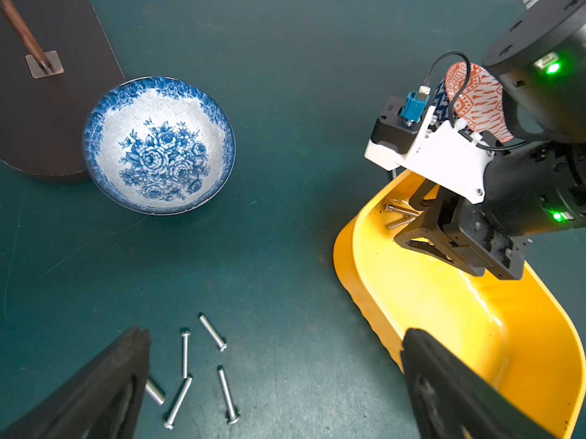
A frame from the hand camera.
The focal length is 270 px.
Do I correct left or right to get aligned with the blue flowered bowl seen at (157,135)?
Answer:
I'd say left.
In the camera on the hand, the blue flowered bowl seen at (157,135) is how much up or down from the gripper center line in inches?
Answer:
Approximately 0.7 in up.
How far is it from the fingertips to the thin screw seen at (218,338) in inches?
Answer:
It measures 6.2 in.
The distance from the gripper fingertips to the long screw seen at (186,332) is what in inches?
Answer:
Looks like 6.4 in.
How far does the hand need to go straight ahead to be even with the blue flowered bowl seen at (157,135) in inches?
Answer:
Something like 7.5 in.
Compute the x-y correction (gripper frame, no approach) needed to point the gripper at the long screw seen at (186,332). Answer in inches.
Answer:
You'd move 3.0 in left and 4.4 in down.
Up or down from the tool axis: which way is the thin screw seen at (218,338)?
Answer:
The gripper should go down.
